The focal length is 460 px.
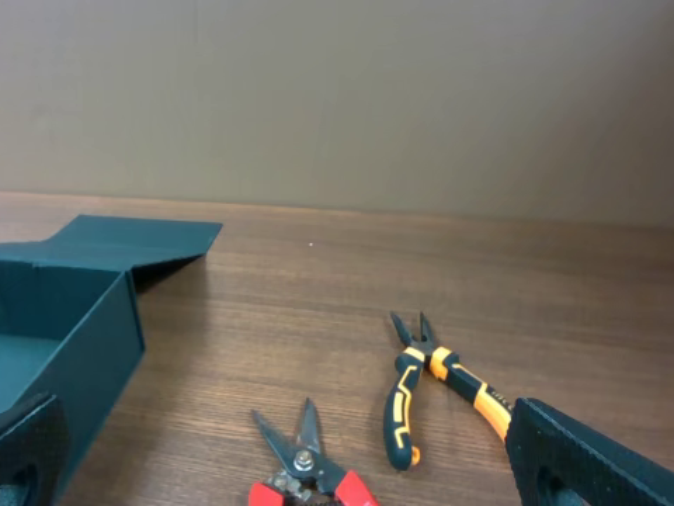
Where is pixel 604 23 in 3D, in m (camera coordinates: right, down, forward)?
(0.287, -0.249, 0.521)

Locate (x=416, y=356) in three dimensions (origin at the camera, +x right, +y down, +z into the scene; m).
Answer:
(0.060, 0.079, 0.358)

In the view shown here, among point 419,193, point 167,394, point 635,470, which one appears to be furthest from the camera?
point 419,193

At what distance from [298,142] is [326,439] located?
0.40 m

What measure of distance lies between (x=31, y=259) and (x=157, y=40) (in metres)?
0.34

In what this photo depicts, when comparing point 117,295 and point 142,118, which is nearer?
point 117,295

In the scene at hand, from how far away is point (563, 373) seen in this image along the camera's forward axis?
381mm

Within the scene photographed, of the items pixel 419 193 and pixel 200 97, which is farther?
pixel 419 193

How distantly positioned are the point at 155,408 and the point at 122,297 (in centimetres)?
8.4

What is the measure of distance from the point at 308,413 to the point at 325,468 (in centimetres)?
5.2

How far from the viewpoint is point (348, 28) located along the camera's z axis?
0.53 m

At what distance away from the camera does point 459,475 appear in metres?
0.29

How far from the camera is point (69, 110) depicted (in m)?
0.59

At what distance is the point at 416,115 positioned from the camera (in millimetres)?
576

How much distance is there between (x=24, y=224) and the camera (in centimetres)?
55.3

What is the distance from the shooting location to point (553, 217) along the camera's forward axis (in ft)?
2.08

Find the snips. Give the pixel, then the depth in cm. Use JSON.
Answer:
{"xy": [305, 464], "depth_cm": 27.8}

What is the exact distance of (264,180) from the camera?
2.052ft
